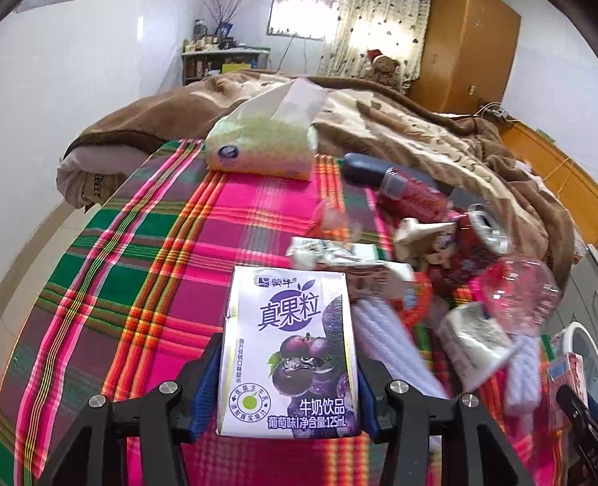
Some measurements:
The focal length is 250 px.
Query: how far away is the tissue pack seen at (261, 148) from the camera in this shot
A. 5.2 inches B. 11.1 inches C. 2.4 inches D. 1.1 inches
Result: B
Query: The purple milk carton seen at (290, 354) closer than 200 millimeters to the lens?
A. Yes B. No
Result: A
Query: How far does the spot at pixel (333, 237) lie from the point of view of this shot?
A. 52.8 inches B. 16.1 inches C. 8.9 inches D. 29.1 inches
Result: C
